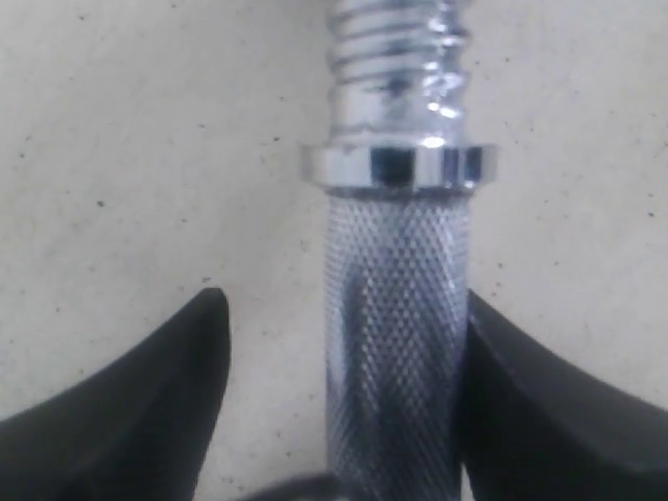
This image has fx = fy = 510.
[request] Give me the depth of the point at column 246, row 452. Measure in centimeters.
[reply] 14.2 centimeters, roughly.
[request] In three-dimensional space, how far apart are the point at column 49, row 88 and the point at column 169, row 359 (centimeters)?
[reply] They're about 7.9 centimeters apart.
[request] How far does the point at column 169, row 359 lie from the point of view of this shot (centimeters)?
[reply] Approximately 9.1 centimeters.
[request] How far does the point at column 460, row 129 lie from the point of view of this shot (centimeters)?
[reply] I'd estimate 13.2 centimeters.
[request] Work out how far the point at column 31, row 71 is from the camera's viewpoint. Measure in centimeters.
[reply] I'd say 12.6 centimeters.
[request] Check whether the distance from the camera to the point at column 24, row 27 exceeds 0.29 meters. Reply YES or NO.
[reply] NO
